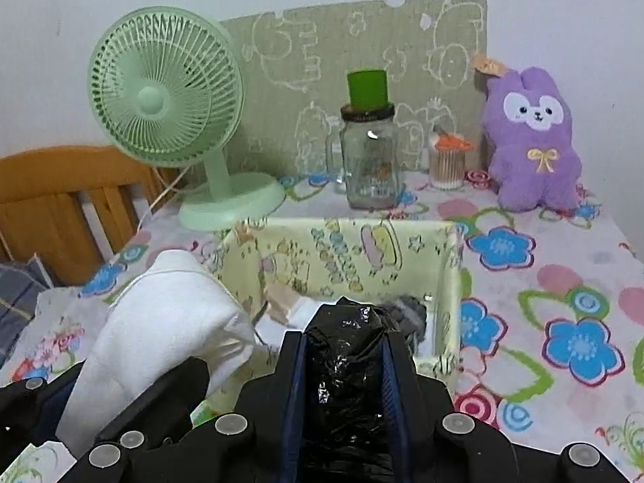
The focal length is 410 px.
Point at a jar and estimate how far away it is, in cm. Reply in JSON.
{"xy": [370, 133], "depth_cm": 51.4}
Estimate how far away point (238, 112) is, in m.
0.474
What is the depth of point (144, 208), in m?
0.795
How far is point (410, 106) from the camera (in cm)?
62.8
